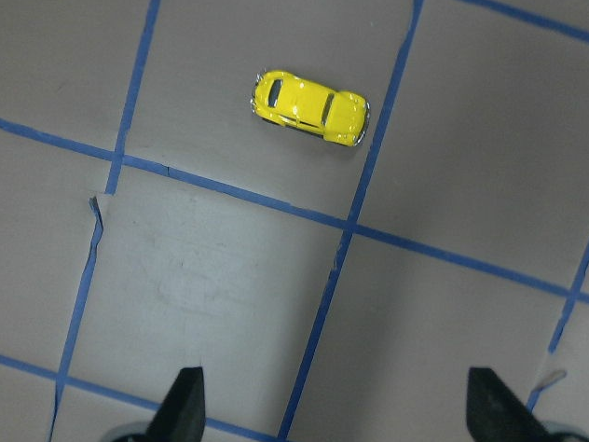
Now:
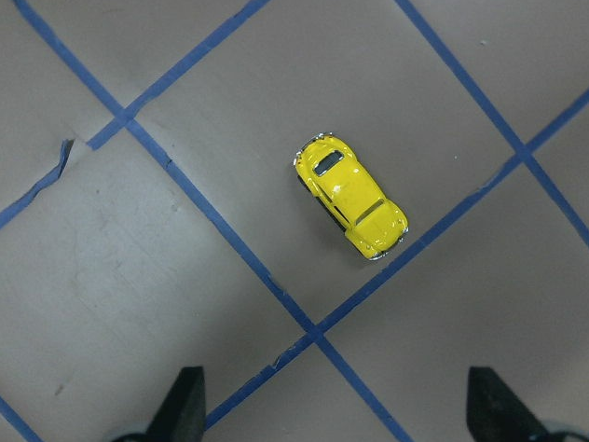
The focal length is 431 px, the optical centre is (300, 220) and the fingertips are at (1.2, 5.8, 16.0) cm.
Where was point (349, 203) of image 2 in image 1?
[308, 112]
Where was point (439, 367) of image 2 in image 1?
[461, 195]
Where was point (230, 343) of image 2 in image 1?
[294, 271]
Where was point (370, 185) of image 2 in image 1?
[316, 88]
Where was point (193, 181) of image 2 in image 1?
[193, 172]
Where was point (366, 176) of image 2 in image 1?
[310, 84]
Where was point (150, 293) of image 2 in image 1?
[215, 270]
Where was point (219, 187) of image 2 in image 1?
[213, 165]
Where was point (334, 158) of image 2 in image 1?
[276, 86]
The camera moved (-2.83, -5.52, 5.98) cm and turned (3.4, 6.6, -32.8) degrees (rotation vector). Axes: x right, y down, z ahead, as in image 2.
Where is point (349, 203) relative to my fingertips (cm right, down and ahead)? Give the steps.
In image 1: (308, 112)
Lens distortion: small
Corrected for the turn = (308, 112) rotated by (-3.4, -6.6, 32.8) degrees = (311, 145)
Shift in y = 145 - 203 = -58 px
Pixels from centre = 145 - 220 = -75 px
Depth = (focal length · move down - pixels from centre · move ahead) / shift = (431 · (-5.52) - (-75) · 5.98) / (-58) = (-2379.12 - (-448.5)) / (-58) = -1930.62 / (-58) = 33.3 cm
Right of the camera = (x - centre x) · depth / focal length = (349 - 300) · 33.3 / 431 = 3.8 cm
Down from the camera = (y - centre y) · depth / focal length = (203 - 220) · 33.3 / 431 = -1.3 cm
Offset = (right, down, depth) - fingertips = (3.8, -1.3, 33.3) - (1.2, 5.8, 16.0) = (2.6, -7.1, 17.3) cm
Between the fingers? no
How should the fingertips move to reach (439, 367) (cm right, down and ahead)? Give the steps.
In image 1: (461, 195)
Lens distortion: small
Corrected for the turn = (461, 195) rotated by (-3.4, -6.6, 32.8) degrees = (391, 295)
Shift in y = 295 - 367 = -72 px
Pixels from centre = 295 - 220 = 75 px
Depth = (focal length · move down - pixels from centre · move ahead) / shift = (431 · (-5.52) - 75 · 5.98) / (-72) = (-2379.12 - 448.5) / (-72) = -2827.62 / (-72) = 39.3 cm
Right of the camera = (x - centre x) · depth / focal length = (439 - 300) · 39.3 / 431 = 12.7 cm
Down from the camera = (y - centre y) · depth / focal length = (367 - 220) · 39.3 / 431 = 13.4 cm
Offset = (right, down, depth) - fingertips = (12.7, 13.4, 39.3) - (1.2, 5.8, 16.0) = (11.5, 7.6, 23.3) cm
Between the fingers? no
